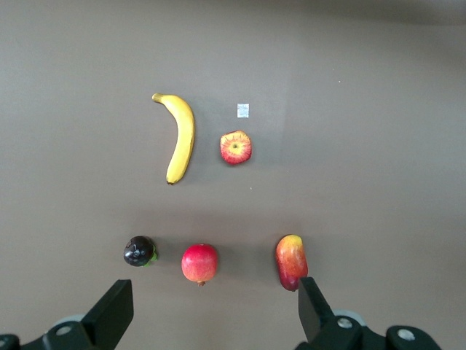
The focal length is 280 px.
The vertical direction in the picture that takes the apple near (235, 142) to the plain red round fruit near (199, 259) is down.
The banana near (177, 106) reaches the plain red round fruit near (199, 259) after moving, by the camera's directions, 4.6 cm right, 31.2 cm down and 0.0 cm back.
